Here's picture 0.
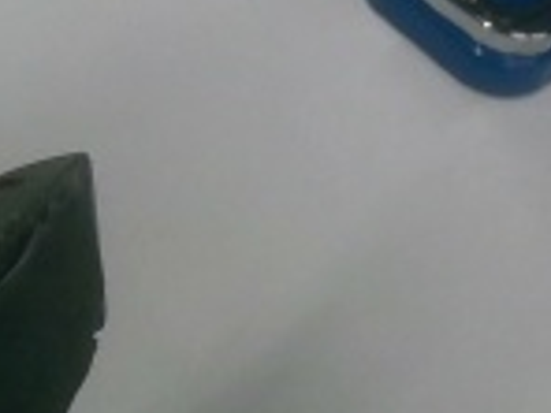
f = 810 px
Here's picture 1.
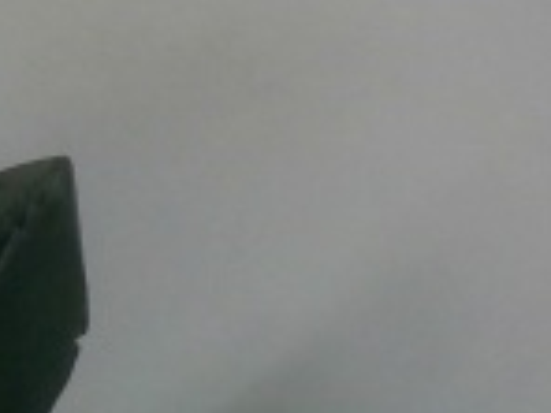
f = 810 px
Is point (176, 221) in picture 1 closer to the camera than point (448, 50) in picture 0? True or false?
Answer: true
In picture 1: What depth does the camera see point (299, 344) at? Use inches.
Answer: 6.1
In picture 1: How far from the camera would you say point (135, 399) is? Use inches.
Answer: 5.8
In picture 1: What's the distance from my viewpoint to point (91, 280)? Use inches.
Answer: 6.3
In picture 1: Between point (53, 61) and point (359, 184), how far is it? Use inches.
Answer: 3.0
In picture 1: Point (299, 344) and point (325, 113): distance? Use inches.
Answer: 2.3
